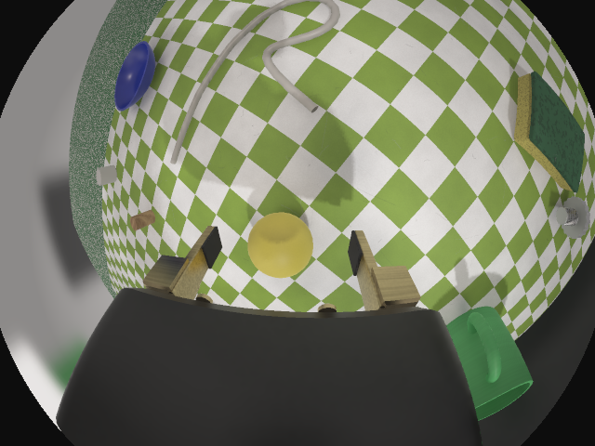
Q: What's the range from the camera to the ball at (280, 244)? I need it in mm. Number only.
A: 106
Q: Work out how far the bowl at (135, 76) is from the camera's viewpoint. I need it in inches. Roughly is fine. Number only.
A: 5
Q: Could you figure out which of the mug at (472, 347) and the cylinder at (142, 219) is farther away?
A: cylinder
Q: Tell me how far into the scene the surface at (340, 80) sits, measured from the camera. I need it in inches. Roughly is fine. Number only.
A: 4
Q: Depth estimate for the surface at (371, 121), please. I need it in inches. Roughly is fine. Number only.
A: 4
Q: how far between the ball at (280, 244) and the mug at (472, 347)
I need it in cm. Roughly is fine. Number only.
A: 18
